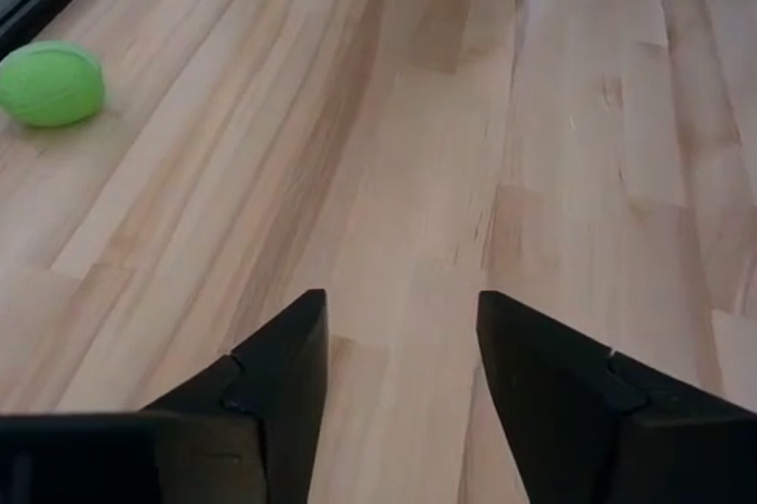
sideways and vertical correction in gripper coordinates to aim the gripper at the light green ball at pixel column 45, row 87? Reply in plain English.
The sideways and vertical offset from the gripper's axis to the light green ball at pixel column 45, row 87 is 22.1cm left and 3.2cm up.
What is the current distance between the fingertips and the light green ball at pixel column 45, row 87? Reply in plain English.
The gap from the gripper tips to the light green ball at pixel column 45, row 87 is around 33.3cm.
